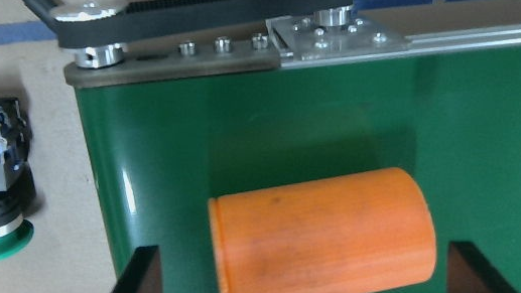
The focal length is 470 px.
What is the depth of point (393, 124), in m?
0.20
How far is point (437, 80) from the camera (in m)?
0.19
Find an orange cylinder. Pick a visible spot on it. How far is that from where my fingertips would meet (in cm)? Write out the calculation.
Where the fingertips would meet: pixel (300, 253), depth ≈ 16.0 cm
Orange cylinder: pixel (329, 240), depth ≈ 16.9 cm
Ahead = object depth - fingertip depth = 16.9 - 16.0 = 0.9 cm
Right of the fingertips ≈ 1.1 cm
Down from the fingertips ≈ -0.2 cm
Distance = √(ahead² + right² + down²) = √(0.9² + 1.1² + (-0.2)²) = 1.4 cm
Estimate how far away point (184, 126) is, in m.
0.18
